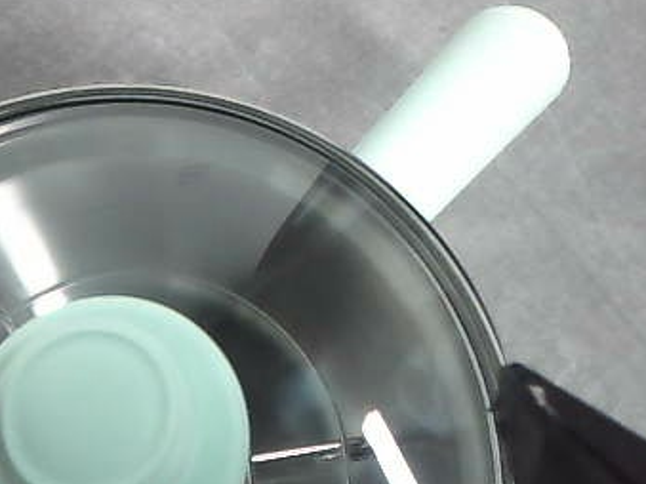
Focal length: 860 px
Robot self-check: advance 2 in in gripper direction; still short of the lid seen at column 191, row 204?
Yes
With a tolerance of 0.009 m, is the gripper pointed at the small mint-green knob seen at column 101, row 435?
No
